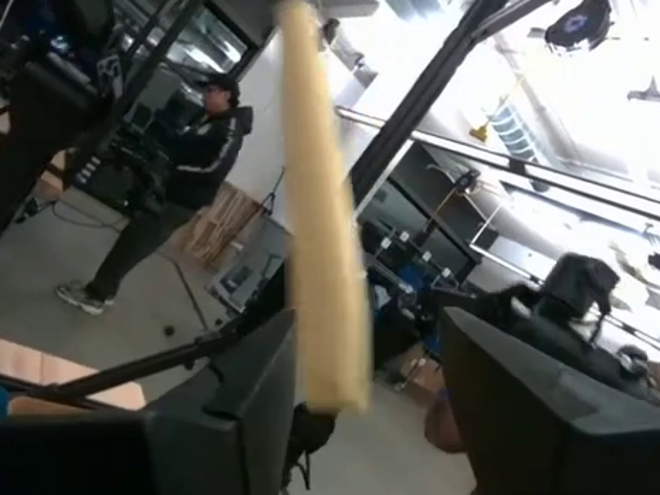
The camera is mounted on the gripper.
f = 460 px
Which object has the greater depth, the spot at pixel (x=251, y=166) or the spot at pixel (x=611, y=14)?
the spot at pixel (x=251, y=166)
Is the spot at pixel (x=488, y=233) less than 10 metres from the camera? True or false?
true
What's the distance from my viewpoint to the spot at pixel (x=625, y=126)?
The spot at pixel (x=625, y=126) sits about 2.81 metres away.
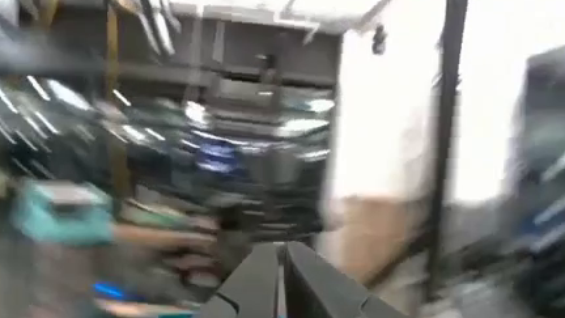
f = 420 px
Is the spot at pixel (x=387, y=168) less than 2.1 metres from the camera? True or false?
false
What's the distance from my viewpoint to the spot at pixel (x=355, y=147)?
The spot at pixel (x=355, y=147) sits about 4.97 metres away.
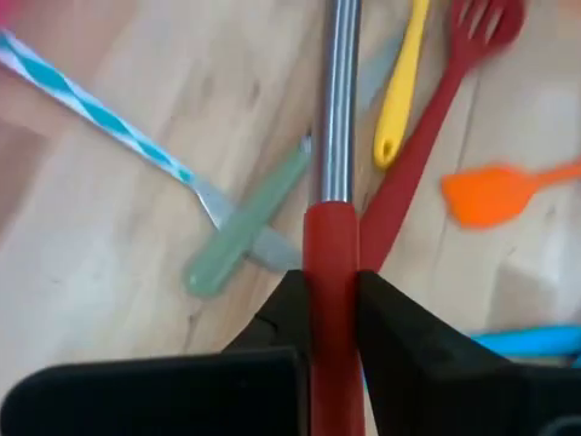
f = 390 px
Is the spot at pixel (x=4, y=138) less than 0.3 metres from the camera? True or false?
true
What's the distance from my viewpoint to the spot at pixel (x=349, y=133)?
The spot at pixel (x=349, y=133) sits about 0.12 metres away.
